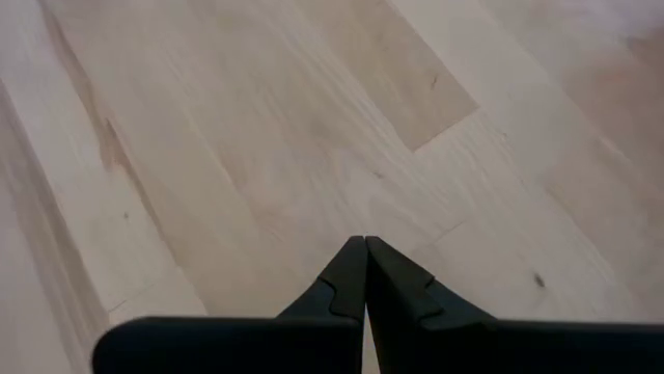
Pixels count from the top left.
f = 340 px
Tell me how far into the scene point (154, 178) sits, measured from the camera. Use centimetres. 19.3 centimetres
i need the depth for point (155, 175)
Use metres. 0.193 metres
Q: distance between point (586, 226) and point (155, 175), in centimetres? 23.9 centimetres
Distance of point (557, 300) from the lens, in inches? 6.6 inches
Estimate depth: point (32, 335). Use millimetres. 177 millimetres
